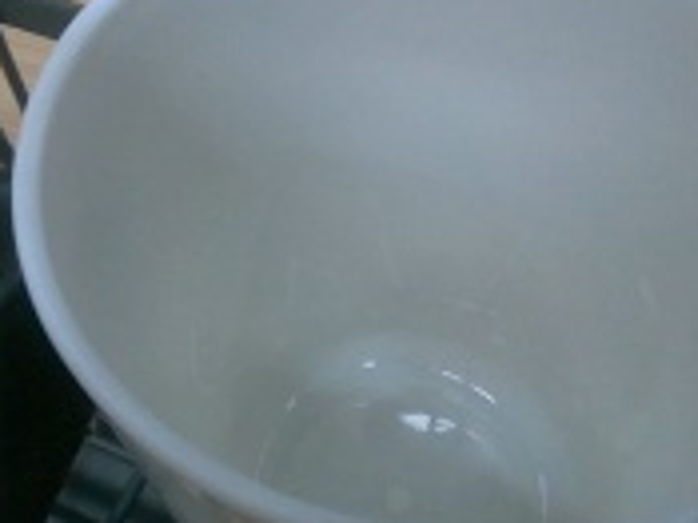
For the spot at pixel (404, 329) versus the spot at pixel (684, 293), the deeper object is the spot at pixel (404, 329).
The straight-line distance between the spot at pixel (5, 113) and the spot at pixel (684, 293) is 24 centimeters.
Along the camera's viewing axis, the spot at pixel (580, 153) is 10 centimeters out.
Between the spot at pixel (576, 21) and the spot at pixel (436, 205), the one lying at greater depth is the spot at pixel (436, 205).
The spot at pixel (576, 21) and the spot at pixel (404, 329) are 7 centimeters apart.
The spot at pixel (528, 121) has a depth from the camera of 10 centimeters.
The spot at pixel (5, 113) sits 28 centimeters from the camera.
